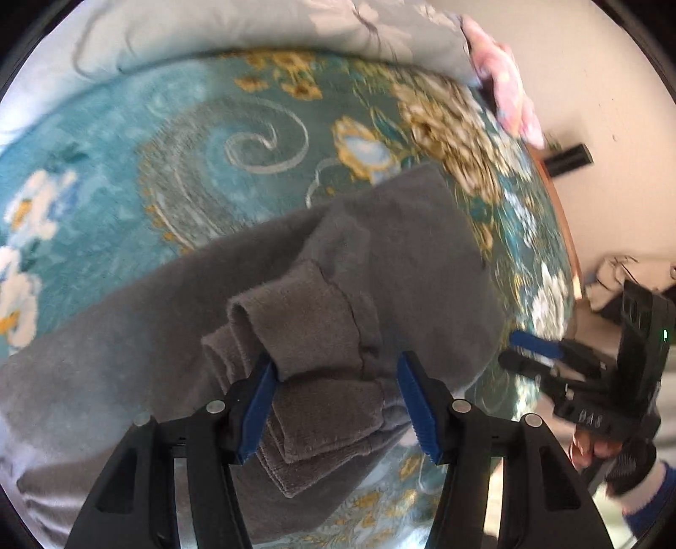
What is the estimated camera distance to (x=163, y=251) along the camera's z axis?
145mm

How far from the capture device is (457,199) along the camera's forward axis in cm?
29.0

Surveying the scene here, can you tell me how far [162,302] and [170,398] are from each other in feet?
0.196

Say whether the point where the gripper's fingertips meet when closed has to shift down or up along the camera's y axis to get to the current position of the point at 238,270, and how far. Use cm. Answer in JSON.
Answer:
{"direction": "up", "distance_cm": 4.6}

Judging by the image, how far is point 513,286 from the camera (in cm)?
33.2

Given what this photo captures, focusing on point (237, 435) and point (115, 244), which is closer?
point (237, 435)

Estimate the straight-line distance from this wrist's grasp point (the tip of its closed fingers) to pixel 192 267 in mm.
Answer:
101

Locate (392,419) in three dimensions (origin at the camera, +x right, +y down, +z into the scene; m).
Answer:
(0.030, 0.071, 0.125)

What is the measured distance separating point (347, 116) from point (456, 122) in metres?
0.253

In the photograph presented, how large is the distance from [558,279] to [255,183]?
2.367ft

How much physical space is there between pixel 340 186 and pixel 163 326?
175mm

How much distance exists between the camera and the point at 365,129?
0.240 metres

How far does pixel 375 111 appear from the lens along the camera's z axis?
0.831 ft

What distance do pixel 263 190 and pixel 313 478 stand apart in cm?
19.2

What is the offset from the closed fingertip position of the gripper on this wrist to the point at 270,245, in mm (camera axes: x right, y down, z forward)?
(-43, -63, 36)

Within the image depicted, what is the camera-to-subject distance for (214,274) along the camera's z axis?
0.488 ft

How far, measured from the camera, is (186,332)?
0.448 feet

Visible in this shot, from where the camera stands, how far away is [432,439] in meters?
0.066

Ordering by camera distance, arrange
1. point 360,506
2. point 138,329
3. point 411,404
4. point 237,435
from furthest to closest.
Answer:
point 360,506 > point 138,329 > point 411,404 > point 237,435

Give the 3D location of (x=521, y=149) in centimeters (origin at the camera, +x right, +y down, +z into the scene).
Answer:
(54.6, -40.7, 53.3)

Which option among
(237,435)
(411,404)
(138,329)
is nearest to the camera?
(237,435)

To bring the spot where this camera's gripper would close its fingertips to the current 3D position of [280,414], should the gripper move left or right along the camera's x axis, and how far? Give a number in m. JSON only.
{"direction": "left", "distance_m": 0.025}

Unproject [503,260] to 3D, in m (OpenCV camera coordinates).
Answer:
(0.246, -0.041, 0.323)

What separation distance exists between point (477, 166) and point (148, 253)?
44.7 cm

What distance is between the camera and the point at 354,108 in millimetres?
239

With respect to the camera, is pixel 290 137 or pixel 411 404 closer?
pixel 411 404

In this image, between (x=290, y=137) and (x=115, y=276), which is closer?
(x=115, y=276)
